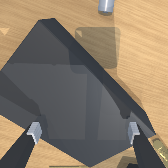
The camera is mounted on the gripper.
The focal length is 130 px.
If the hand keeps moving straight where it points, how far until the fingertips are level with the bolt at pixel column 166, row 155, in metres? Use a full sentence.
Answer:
In the pointing direction, the distance still to close between the jaws and the bolt at pixel column 166, row 155 is 0.029m.
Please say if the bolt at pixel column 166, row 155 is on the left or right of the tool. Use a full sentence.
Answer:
The lateral correction needed for the bolt at pixel column 166, row 155 is to the right.
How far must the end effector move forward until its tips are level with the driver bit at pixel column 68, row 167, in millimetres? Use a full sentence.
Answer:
The approach-axis offset between the TCP and the driver bit at pixel column 68, row 167 is 48mm.
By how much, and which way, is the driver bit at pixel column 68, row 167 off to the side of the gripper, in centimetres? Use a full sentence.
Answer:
The left/right gap between the gripper fingers and the driver bit at pixel column 68, row 167 measures 4.6cm left.
